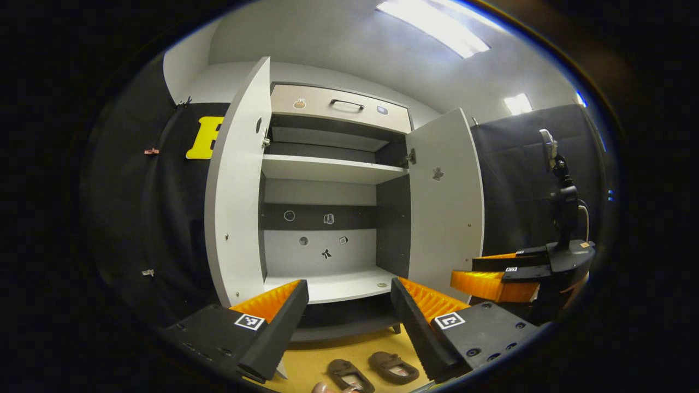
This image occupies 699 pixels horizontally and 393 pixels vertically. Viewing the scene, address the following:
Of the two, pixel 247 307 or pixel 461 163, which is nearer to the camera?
pixel 247 307

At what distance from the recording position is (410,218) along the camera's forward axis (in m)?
0.563

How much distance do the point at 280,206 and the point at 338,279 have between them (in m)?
0.404

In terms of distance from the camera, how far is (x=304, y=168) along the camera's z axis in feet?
1.809

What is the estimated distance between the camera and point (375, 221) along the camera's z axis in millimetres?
808

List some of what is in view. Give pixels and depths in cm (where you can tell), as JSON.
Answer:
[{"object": "yellow floor", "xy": [317, 363]}, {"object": "shoe cabinet", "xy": [322, 218], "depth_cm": 73.2}]

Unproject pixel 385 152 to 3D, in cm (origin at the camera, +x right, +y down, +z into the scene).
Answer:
(16.2, -23.5, 73.9)

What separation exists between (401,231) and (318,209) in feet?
1.157

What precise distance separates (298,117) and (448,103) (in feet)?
8.465

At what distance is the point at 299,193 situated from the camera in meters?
0.712

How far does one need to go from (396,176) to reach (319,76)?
1.860 metres

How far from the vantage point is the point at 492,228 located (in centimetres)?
63.3

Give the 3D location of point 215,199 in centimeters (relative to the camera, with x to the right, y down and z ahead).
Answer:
(-15.0, 0.0, 15.4)

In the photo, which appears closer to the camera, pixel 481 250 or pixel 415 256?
pixel 481 250

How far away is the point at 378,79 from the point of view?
1734 millimetres

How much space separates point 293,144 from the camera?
2.380 ft

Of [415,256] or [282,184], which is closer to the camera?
[415,256]

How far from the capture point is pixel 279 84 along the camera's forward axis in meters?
0.473
